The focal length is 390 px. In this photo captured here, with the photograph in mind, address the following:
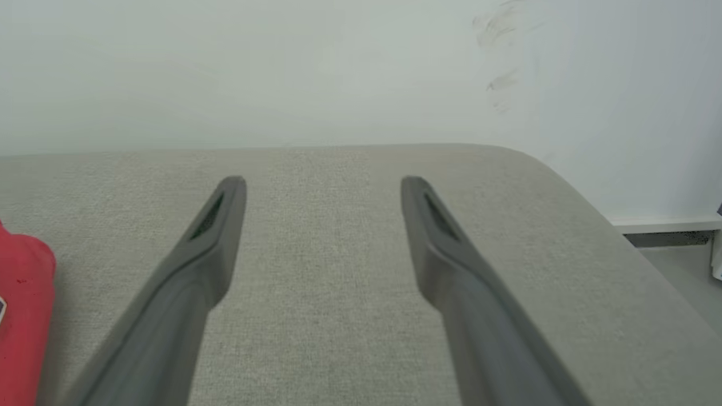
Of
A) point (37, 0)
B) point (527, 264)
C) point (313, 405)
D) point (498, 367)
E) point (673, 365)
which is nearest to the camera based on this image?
point (498, 367)

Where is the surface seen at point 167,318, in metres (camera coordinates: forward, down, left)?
(0.069, 0.021, 0.035)

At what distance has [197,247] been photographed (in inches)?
3.23

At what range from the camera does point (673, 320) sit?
0.997ft

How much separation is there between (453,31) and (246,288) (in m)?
0.495

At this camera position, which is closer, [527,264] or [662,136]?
[527,264]

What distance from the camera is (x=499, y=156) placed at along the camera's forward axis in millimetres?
489

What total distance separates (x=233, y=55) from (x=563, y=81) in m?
0.531

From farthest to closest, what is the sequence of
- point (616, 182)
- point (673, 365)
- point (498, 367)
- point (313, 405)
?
point (616, 182)
point (673, 365)
point (313, 405)
point (498, 367)

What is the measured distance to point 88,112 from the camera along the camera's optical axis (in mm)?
579

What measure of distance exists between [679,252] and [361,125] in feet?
2.434

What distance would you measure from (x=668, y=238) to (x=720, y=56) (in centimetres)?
39.1

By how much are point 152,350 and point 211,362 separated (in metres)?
0.194

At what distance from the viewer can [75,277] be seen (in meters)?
0.273

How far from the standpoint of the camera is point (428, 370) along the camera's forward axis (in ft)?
0.814

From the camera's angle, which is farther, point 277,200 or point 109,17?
point 109,17

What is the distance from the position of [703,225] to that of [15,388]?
44.14 inches

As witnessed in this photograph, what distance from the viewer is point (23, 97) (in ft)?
1.810

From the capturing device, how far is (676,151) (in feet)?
2.506

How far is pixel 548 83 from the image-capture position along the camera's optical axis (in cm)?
65.2

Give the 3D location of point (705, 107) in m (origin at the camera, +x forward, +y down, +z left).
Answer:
(0.718, -0.169, -0.606)

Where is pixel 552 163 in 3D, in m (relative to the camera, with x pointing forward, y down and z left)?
(0.742, -0.074, -0.347)
